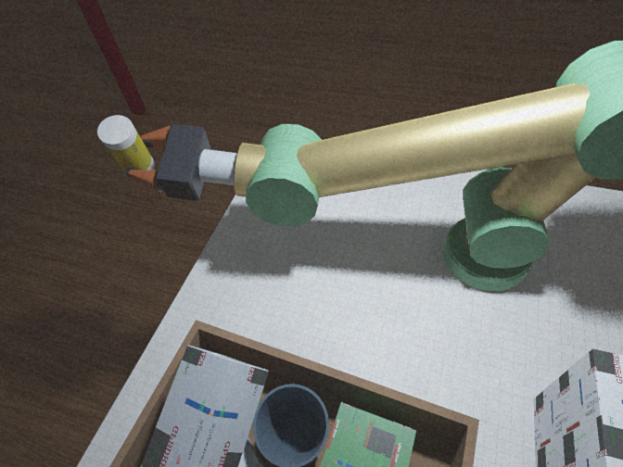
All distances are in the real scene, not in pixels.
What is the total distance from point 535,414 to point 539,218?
256 mm

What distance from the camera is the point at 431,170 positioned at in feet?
1.68

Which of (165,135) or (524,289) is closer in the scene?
(165,135)

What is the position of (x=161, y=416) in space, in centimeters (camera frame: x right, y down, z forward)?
(-16.4, 20.1, 45.2)

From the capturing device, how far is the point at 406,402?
19.36 inches

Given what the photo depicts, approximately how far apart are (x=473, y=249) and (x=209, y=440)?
42.3 cm

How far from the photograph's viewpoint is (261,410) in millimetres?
484

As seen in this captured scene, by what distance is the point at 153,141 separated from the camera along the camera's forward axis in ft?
2.00

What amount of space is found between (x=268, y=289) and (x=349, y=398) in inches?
8.69

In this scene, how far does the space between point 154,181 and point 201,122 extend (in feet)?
5.80

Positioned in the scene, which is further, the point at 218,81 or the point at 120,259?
the point at 218,81

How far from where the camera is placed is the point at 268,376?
59.5 cm

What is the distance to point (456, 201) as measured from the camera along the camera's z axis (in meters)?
0.78

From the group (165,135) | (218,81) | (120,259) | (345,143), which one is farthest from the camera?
(218,81)

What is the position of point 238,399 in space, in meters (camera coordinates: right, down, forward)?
(-0.080, 0.182, 0.452)

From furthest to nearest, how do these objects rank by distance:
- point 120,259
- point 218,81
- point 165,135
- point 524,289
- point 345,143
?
point 218,81 > point 120,259 > point 524,289 > point 165,135 > point 345,143

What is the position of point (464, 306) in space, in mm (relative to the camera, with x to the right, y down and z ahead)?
(237, 113, 646)

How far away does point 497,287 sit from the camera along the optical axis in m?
0.65

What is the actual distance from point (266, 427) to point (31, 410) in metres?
1.25

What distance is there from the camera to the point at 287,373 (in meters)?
0.58

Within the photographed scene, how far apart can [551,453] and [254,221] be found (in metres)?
0.56

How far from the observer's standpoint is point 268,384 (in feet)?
1.93

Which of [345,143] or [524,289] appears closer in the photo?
[345,143]
